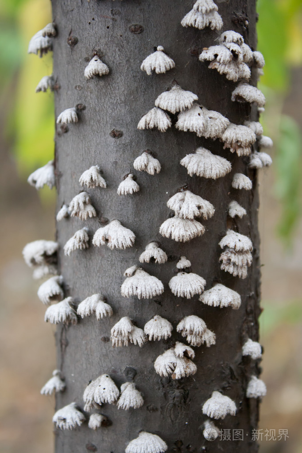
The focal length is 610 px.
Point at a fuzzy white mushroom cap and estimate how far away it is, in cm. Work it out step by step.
Position in the image: (206, 164)
Edges: (181, 160), (231, 169)
Size in the image = √((231 − 181)² + (169 − 160)²) = 51 px
Physical size ≈ 2.4 cm
Distance from the camera = focal length × physical size ÷ size in the image = 610 × 2.4 ÷ 51 = 28.7 cm
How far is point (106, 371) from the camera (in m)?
0.307
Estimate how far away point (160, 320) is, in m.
0.293
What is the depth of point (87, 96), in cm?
30.0
